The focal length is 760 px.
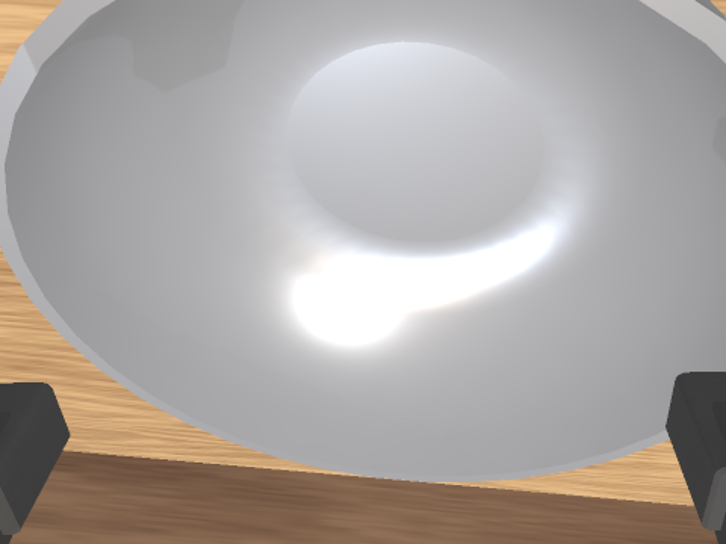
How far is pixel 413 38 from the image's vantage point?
12.5cm

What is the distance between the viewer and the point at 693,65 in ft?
0.339

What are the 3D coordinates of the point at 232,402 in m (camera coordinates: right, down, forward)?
(-0.028, 0.028, 0.164)

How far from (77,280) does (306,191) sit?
4.6 centimetres

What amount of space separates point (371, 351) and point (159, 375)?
4.7 cm

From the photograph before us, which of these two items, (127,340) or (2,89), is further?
(127,340)

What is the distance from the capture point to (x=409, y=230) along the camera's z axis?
16.0cm

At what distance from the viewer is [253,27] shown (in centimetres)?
12.4

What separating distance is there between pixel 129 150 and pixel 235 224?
3.0cm

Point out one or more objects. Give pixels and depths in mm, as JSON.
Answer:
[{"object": "bowl", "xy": [410, 219], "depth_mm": 158}]

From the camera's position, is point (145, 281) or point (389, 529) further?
point (389, 529)

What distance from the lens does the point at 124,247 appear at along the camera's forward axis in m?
0.146

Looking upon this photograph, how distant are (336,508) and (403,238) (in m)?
0.513

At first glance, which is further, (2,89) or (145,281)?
(145,281)

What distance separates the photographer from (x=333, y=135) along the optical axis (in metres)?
0.143

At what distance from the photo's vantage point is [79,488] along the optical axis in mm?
655

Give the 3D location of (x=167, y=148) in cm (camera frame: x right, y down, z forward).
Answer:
(-3.5, -2.2, 14.0)

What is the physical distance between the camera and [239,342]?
0.166 m
